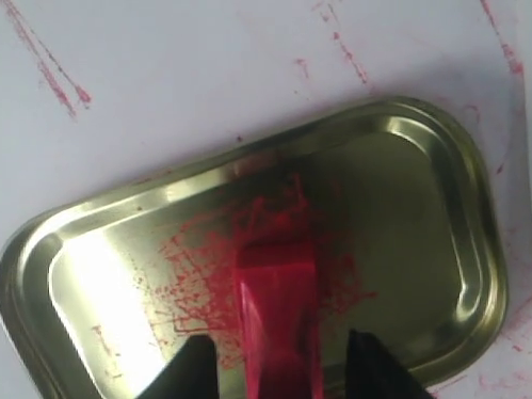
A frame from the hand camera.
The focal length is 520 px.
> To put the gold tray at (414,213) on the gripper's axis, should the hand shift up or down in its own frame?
You'd move up.
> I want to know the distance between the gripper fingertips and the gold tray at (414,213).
Something like 0.061 m.
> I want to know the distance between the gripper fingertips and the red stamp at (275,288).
Something like 0.022 m.
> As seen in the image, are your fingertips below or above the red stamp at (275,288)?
In the image, the fingertips are below the red stamp at (275,288).
